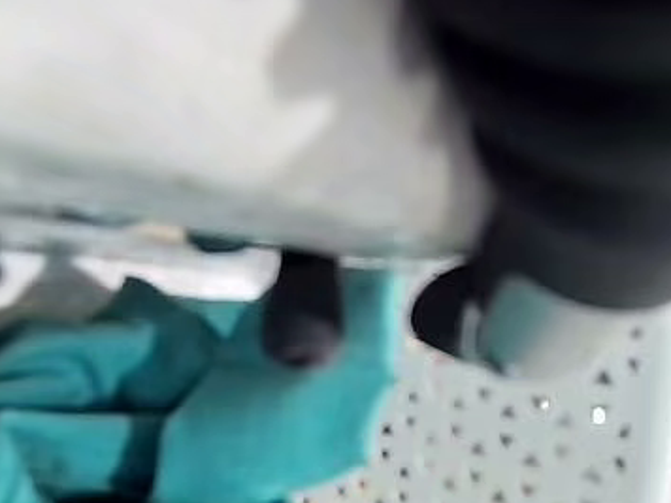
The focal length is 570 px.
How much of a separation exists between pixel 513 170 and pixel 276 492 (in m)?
0.095

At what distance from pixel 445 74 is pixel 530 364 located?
0.178ft

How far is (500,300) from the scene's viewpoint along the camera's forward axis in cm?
9.0

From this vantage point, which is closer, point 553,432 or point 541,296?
point 541,296

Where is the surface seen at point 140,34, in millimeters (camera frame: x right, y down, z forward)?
(-17, -19, 50)

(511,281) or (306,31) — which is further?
(511,281)

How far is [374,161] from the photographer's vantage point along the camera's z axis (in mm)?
69

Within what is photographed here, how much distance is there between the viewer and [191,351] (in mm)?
133

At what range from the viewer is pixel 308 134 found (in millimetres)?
63

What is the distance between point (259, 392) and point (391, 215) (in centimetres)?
6.5

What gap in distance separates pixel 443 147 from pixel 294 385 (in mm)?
73

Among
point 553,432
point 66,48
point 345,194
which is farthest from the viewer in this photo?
point 553,432

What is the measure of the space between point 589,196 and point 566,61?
0.66 inches

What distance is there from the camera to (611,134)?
0.057m

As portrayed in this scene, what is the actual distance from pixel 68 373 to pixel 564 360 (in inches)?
3.96

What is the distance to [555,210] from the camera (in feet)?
0.226

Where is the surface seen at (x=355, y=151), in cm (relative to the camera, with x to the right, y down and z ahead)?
(0.2, -1.2, 6.8)

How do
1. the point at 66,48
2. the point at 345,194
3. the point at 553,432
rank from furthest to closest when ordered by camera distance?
the point at 553,432, the point at 345,194, the point at 66,48

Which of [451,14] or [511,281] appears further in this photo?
[511,281]

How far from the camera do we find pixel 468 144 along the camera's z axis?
0.074 metres

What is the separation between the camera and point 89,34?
4.8cm

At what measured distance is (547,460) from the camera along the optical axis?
213 mm

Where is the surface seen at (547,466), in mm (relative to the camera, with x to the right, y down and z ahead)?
(77, 79, 213)
